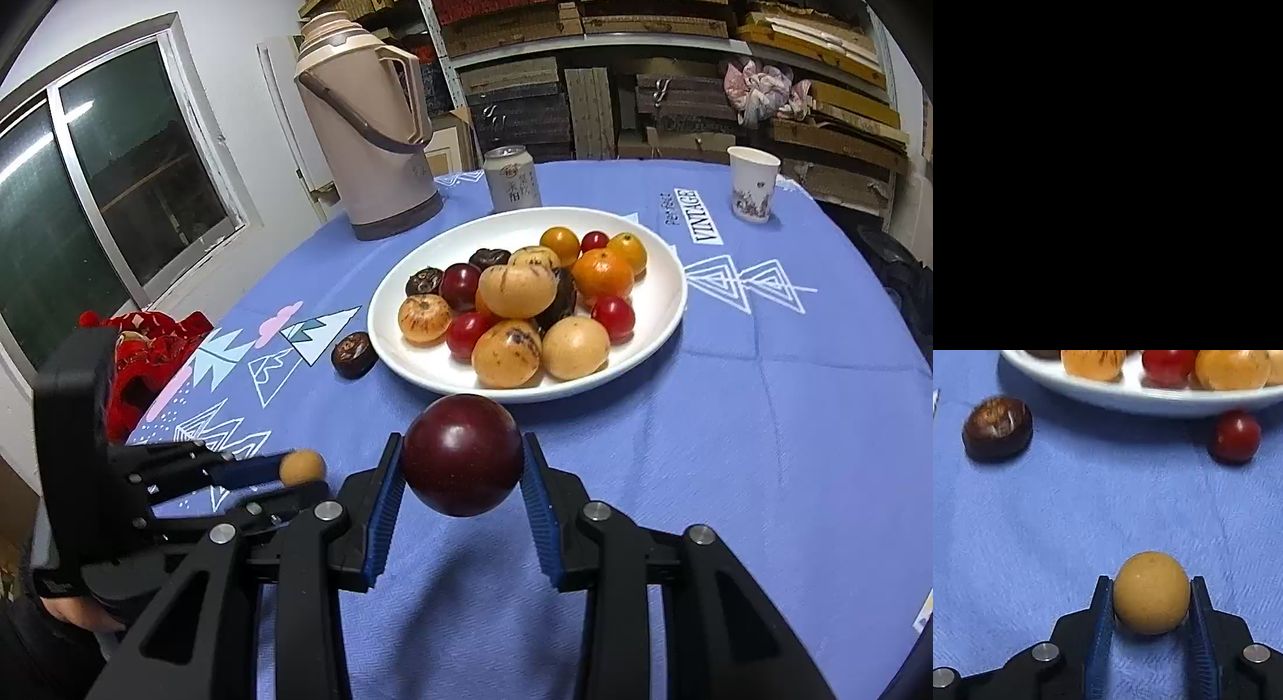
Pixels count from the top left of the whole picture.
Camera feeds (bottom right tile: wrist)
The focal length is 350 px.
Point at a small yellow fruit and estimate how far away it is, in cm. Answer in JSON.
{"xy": [1151, 592], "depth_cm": 10.7}
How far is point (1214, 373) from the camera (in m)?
0.187
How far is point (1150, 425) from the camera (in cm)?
20.3
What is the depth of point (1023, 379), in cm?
22.9
